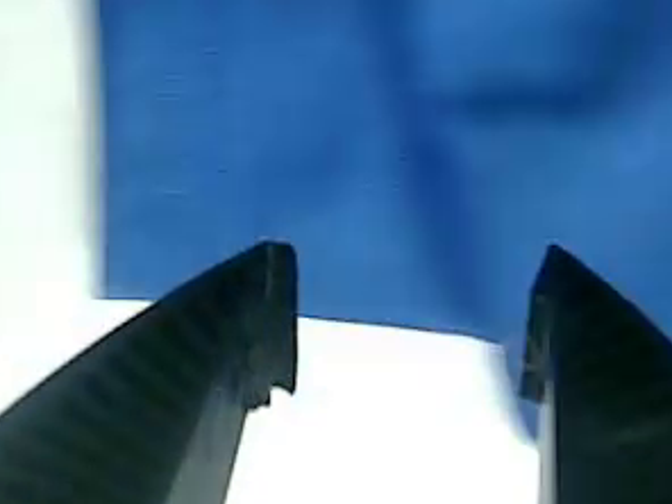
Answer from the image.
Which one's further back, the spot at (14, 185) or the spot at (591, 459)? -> the spot at (14, 185)
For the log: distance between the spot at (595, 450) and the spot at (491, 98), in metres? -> 0.079 meters
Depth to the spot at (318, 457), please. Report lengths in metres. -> 0.209 meters
